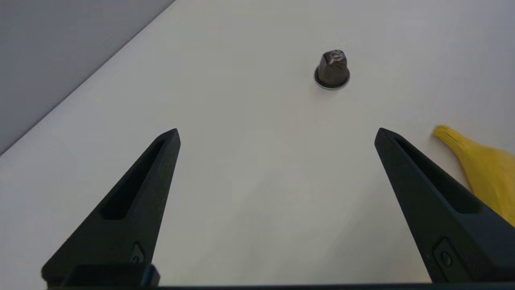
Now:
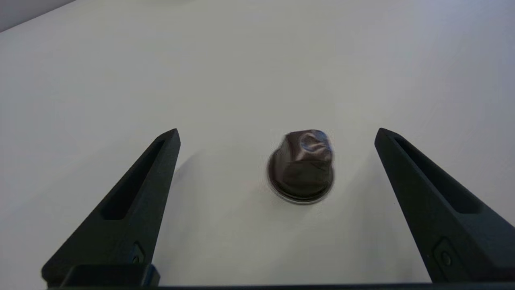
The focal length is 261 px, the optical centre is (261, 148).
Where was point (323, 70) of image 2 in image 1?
[341, 19]
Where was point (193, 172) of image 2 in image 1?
[276, 84]
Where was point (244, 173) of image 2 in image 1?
[302, 81]
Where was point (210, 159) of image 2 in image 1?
[283, 77]
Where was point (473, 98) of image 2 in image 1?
[439, 22]
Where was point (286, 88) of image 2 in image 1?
[320, 33]
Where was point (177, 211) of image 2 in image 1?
[272, 102]
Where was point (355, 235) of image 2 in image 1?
[362, 101]
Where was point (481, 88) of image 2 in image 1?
[446, 14]
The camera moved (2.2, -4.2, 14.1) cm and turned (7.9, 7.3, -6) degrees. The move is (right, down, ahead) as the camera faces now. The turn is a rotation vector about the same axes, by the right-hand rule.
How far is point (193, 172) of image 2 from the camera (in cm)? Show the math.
Match in image 1: (276, 84)
Lens distortion: small
With the camera's turn undone = (276, 84) rotated by (-7.9, -7.3, 6) degrees = (247, 121)
Parallax in x = 247 - 193 = 54 px
Pixels from centre = 247 - 261 = -14 px
Depth = (focal length * move right - pixels from centre * move ahead) / parallax = (261 * 2.2 - (-14) * 14.1) / 54 = (574.2 - (-197.4)) / 54 = 771.6 / 54 = 14.3 cm
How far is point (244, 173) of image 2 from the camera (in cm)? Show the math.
Match in image 1: (302, 81)
Lens distortion: small
With the camera's turn undone = (302, 81) rotated by (-7.9, -7.3, 6) degrees = (273, 122)
Parallax in y = 122 - 173 = -51 px
Pixels from centre = 122 - 148 = -26 px
Depth = (focal length * move down - pixels from centre * move ahead) / parallax = (261 * (-4.2) - (-26) * 14.1) / (-51) = (-1096.2 - (-366.6)) / (-51) = -729.6 / (-51) = 14.3 cm
